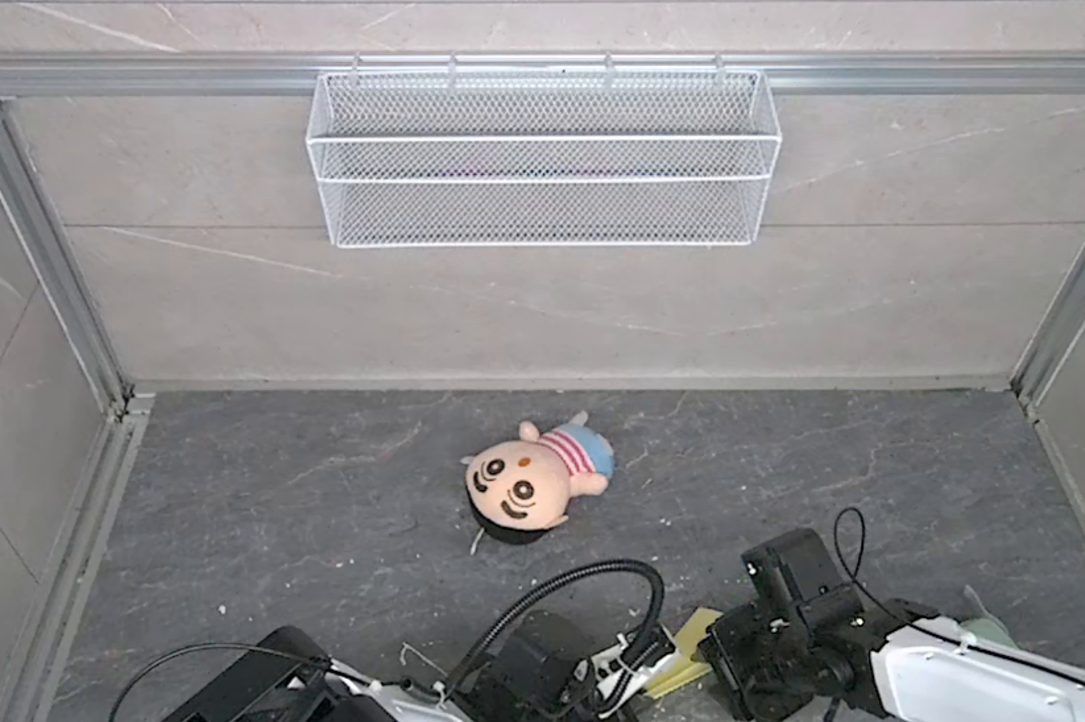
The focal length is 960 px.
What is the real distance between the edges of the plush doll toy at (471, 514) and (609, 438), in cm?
18.3
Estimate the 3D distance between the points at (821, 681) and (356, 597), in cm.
52.0
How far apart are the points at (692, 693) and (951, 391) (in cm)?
58.1
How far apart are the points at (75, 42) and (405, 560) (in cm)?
61.3
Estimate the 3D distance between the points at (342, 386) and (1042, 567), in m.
0.859
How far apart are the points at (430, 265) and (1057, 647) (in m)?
0.803
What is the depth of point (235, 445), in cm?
116.9
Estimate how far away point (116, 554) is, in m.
1.074
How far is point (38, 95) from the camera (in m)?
0.973
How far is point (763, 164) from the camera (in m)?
0.899
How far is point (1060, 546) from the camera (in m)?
1.089
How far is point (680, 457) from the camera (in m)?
1.164
